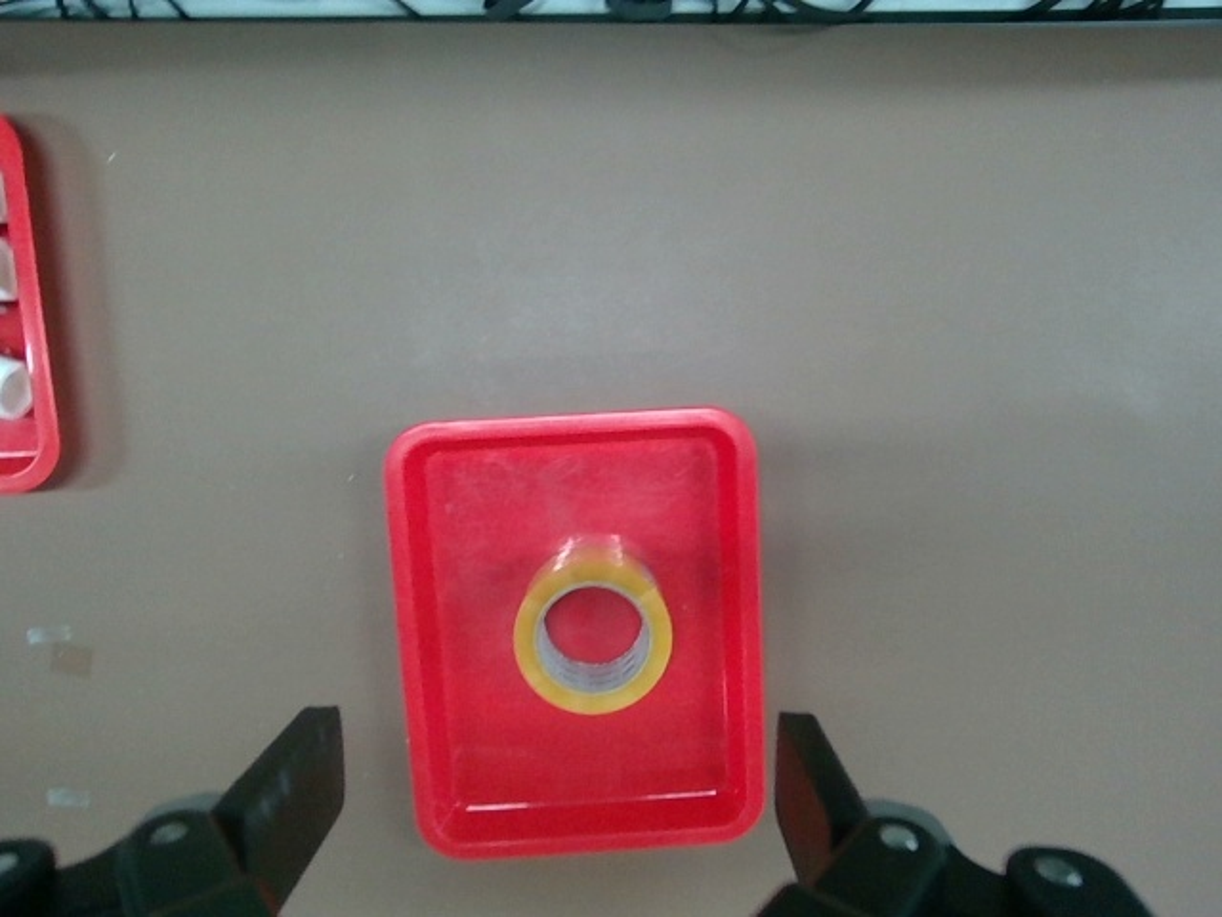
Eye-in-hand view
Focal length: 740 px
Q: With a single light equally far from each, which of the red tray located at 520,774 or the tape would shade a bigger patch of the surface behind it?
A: The red tray
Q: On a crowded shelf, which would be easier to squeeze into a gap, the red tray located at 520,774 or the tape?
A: The tape
